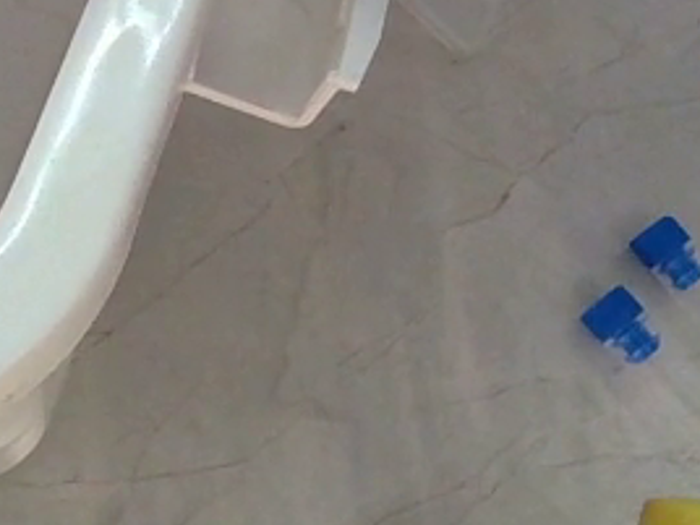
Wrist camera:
<question>what depth is the point at (191,134) at
Give it in cm. A rough figure will do. Digits only.</question>
<answer>31</answer>
<question>Work out how far the point at (191,134) is from the point at (176,393). Give it in cm. A rough figure will do. Digits only.</question>
<answer>8</answer>
<question>Checking: how far is the point at (176,393) from my camera right now? Give it in cm. A rough figure will do. Digits only.</question>
<answer>28</answer>
